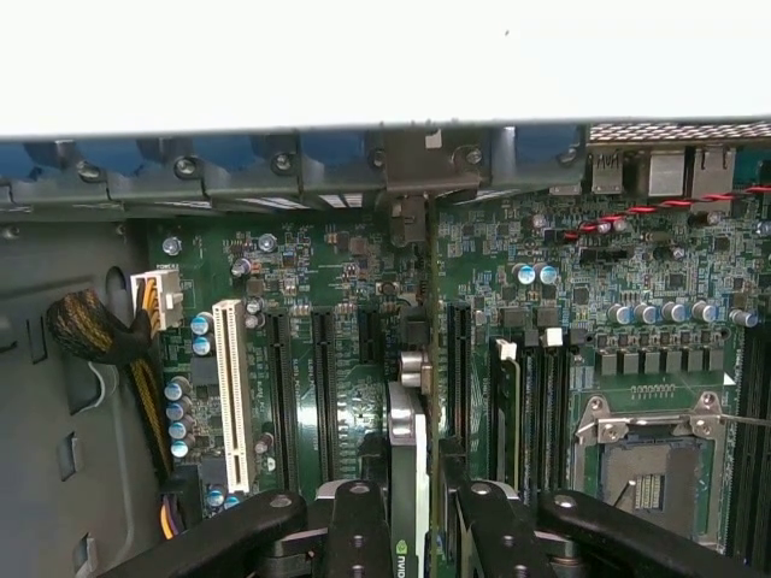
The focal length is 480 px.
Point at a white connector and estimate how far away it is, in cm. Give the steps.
Location: (231, 399)
Edges: (227, 299), (243, 491)
Size in pixels = sqrt((243 - 227)^2 + (491 - 299)^2) = 193 px
True size: about 8.7 cm
Distance = focal length * true size / size in pixels = 480 * 8.7 / 193 = 21.6 cm
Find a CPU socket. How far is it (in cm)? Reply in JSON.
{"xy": [651, 463], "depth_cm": 23.1}
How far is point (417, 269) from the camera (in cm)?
21.5
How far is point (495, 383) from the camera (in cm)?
21.9
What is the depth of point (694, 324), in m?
0.22
